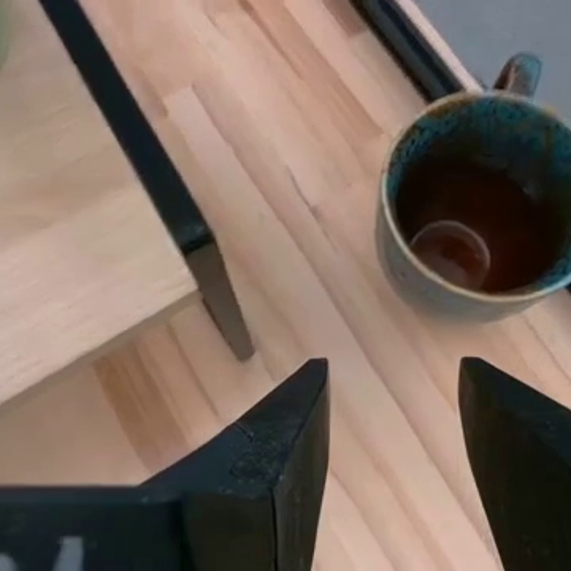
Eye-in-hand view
From the wrist camera's view, if the gripper slides right, is it moving away from or toward the dark mug seen at <494, 189>? Answer in JSON. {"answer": "toward"}
Suppose the image is cut in two down the middle and only the left piece is saved. Is the dark mug seen at <494, 189> in the saved piece? Answer in JSON. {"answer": "no"}
